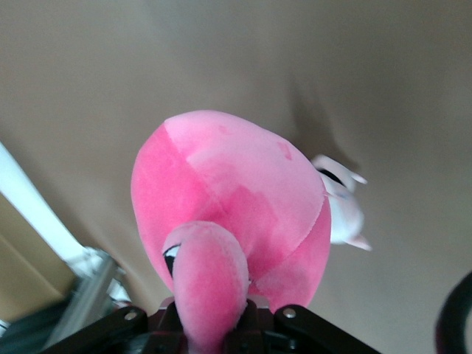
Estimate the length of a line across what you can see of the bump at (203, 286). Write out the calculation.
Real span ~ 3.1 cm
Endpoints: (172, 291), (249, 281)
Span in the image = sqrt((249 - 172)**2 + (291 - 281)**2) = 78 px
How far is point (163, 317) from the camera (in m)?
0.111
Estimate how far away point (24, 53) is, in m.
0.463
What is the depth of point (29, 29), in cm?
44.9
